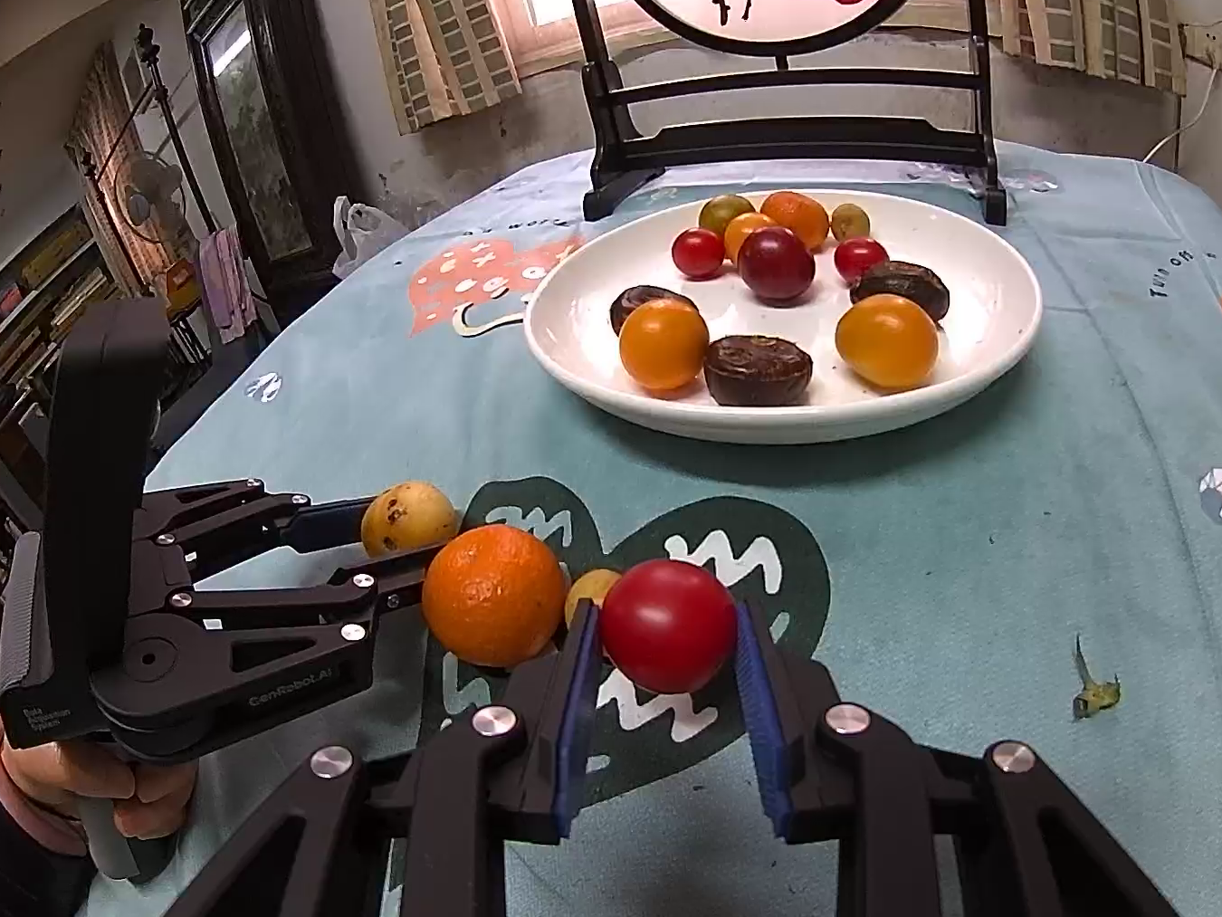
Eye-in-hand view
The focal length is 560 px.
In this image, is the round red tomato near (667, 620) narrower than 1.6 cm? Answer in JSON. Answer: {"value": false}
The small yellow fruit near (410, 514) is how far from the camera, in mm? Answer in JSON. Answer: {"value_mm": 188}
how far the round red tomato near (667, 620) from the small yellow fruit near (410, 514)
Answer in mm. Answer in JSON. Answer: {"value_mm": 124}
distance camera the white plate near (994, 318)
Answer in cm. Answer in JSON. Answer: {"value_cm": 22.6}
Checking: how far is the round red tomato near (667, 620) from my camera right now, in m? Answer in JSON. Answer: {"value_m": 0.110}
